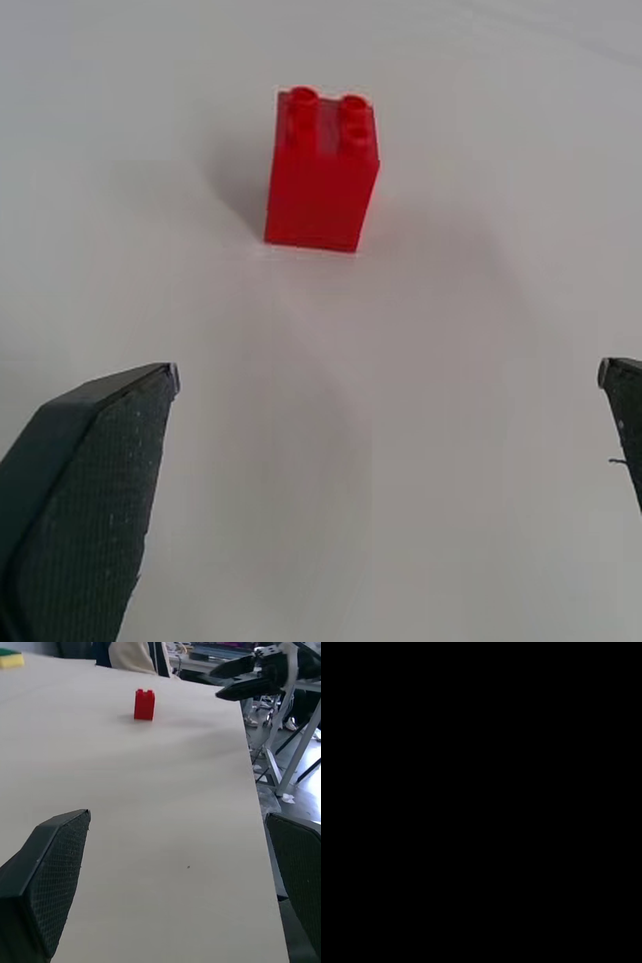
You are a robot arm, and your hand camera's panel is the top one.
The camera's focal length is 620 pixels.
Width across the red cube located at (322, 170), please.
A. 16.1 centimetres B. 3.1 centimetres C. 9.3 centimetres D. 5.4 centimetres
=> B. 3.1 centimetres
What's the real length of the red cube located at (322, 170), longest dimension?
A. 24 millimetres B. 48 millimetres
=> B. 48 millimetres
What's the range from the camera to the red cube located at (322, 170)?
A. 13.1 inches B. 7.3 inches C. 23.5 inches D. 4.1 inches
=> B. 7.3 inches
